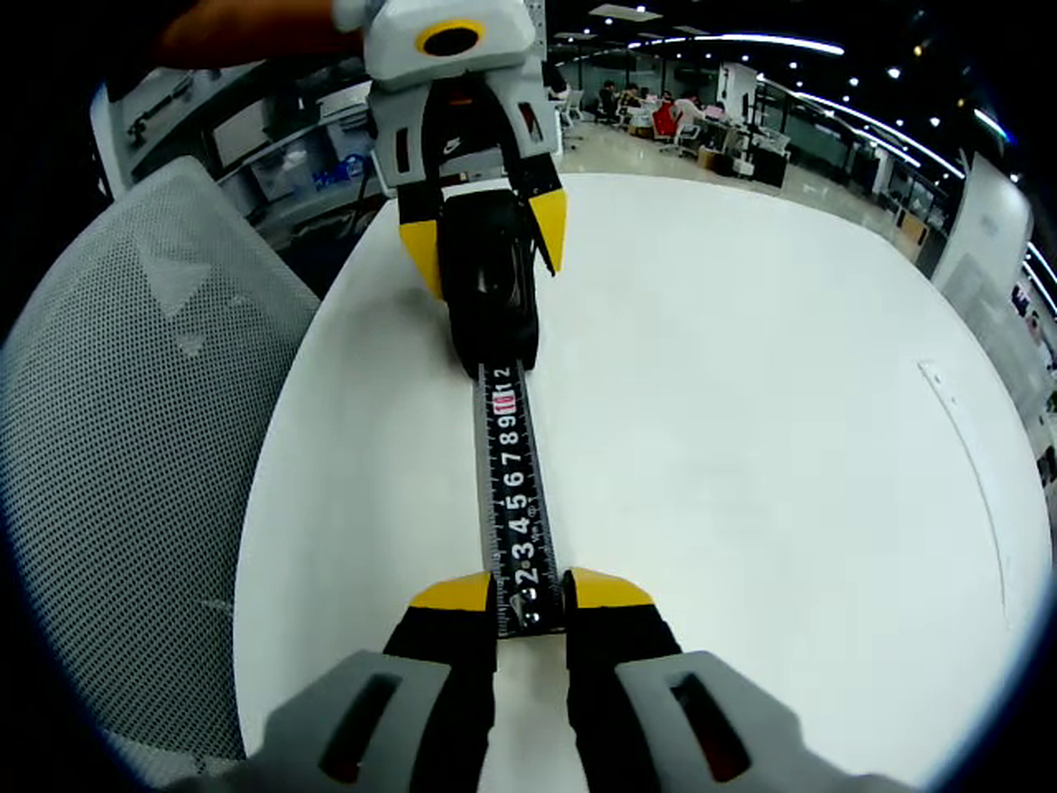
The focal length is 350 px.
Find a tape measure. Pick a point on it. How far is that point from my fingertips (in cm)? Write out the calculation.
Where the fingertips would meet: at (543, 569), depth ~ 12.5 cm
Tape measure: at (519, 546), depth ~ 12.4 cm
Forward = object depth - fingertip depth = 12.4 - 12.5 = -0.1 cm
Right of the fingertips ~ -0.9 cm
Down from the fingertips ~ -1.1 cm
Distance = sqrt(forward**2 + right**2 + down**2) = sqrt((-0.1)**2 + (-0.9)**2 + (-1.1)**2) = 1.4 cm
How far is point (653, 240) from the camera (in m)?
0.294
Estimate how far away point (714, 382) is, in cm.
18.4
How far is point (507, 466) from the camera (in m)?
0.146
